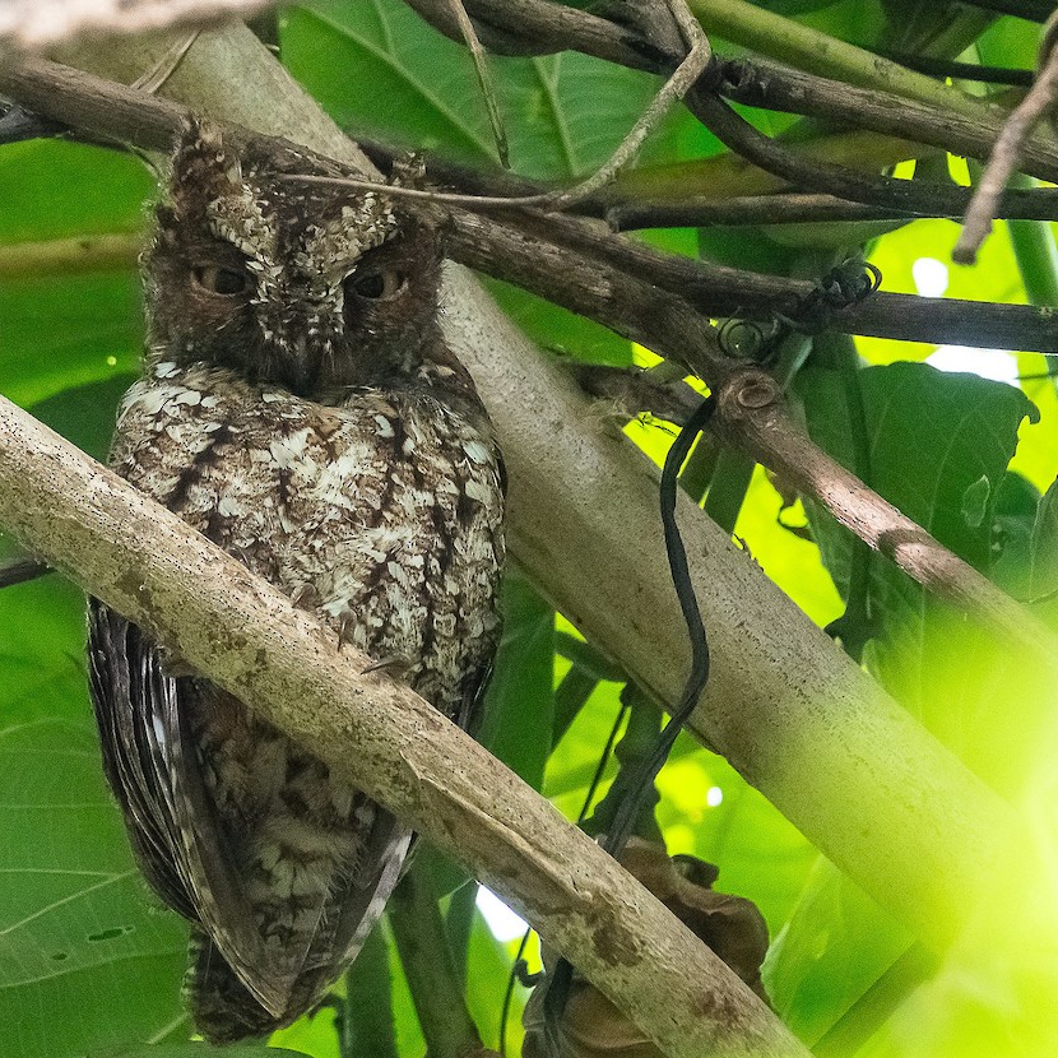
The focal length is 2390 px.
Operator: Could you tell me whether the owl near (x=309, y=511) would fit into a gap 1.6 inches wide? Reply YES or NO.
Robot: NO.
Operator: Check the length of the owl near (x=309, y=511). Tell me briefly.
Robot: The longest side of the owl near (x=309, y=511) is approximately 7.7 inches.
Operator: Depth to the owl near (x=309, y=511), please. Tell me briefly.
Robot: Along the camera's viewing axis, the owl near (x=309, y=511) is 20.7 inches out.
